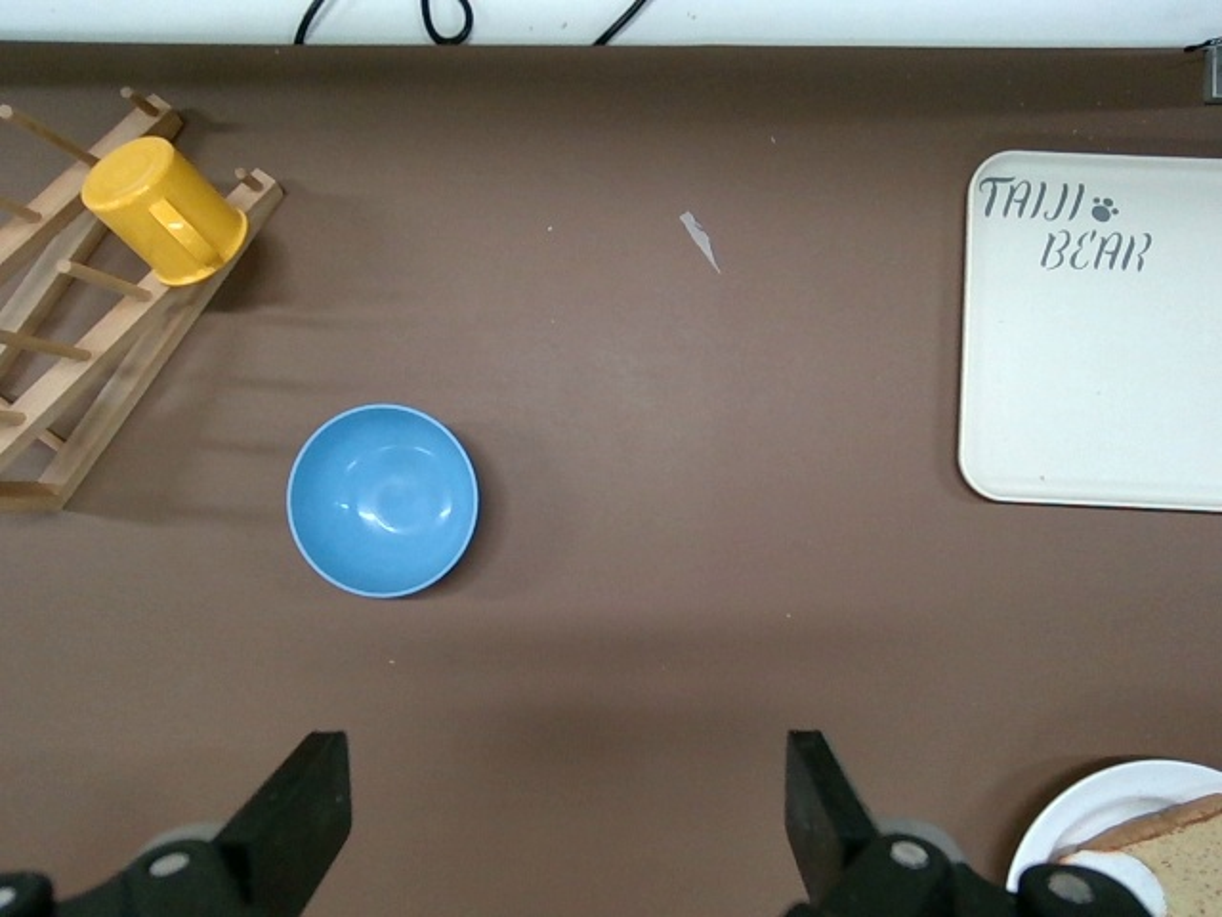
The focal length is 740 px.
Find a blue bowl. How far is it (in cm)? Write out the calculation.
Pixel: (384, 491)
Edge pixels: (382, 405), (382, 597)
Apparent span = 597 − 405 = 192 px
Physical span ≈ 13.5 cm
Distance from the camera = focal length × physical span / apparent span = 740 × 13.5 / 192 = 52.0 cm
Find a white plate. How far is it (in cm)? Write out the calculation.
Pixel: (1093, 272)
Edge pixels: (1089, 503), (1100, 155)
Apparent span = √((1100 − 1089)² + (503 − 155)²) = 348 px
Physical span ≈ 26.3 cm
Distance from the camera = focal length × physical span / apparent span = 740 × 26.3 / 348 = 55.9 cm
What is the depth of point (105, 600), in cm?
56.7
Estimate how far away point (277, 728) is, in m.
0.56
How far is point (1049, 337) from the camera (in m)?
0.56
